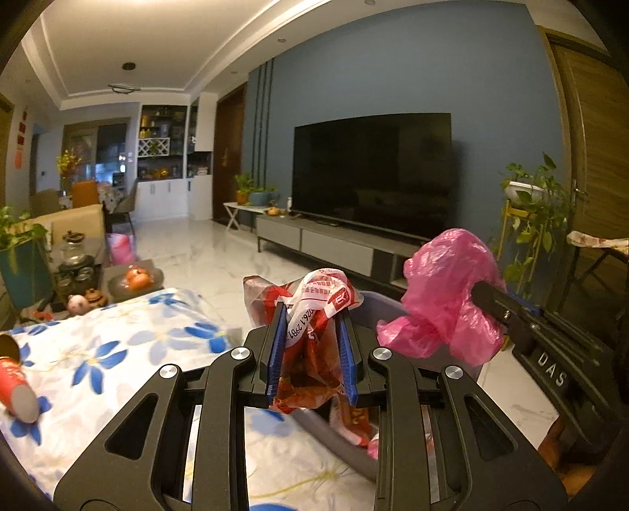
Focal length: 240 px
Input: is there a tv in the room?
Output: Yes, there's a large one.
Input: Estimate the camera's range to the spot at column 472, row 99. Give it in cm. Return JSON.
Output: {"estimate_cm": 105.4}
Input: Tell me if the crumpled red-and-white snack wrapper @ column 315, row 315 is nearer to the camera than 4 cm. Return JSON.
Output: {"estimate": false}
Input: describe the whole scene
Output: A living room with a big flat TV in front of a blue-grey wall, a low grey cabinet, potted plants and a dining area at the back. In the foreground, black grippers hold a crumpled red-and-white wrapper and a pink plastic bag over a grey bin with more wrappers in it. A table with a blue-flowered white cloth is on the left.
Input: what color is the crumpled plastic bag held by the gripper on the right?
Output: Pink
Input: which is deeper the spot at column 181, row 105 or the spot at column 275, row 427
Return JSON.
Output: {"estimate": "spot at column 181, row 105"}
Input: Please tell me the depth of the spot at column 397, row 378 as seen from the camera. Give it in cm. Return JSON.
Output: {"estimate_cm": 6.4}
